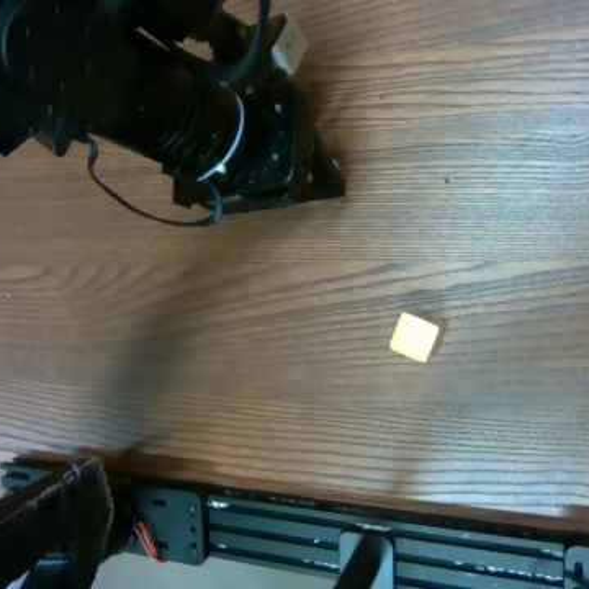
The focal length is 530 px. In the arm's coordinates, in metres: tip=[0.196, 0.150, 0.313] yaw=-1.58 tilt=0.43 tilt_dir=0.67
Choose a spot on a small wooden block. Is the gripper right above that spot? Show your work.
Small wooden block: at (416, 336)
Going straight down, the gripper lands at: (481, 298)
Gap right in the image ≈ -0.045 m
Gap up in the image ≈ -0.026 m
Image right, in the arm's axes = (cos(yaw), sin(yaw)) = (cos(-1.58), sin(-1.58)) = (-0.009, -1.000)
Image up, in the arm's axes = (-sin(yaw), cos(yaw)) = (1.000, -0.009)
Move = gap right · image right + gap up · image up = -0.045 · (-0.009, -1.000) + (-0.026) · (1.000, -0.009) = (-0.026, 0.045) m
New position = tip + move = (0.196, 0.150) + (-0.026, 0.045) = (0.170, 0.195) m
Distance to move = √((-0.026)² + 0.045²) = 0.052 m
Lined up (within 0.02 m)? 0.052 ≥ 0.02, so no
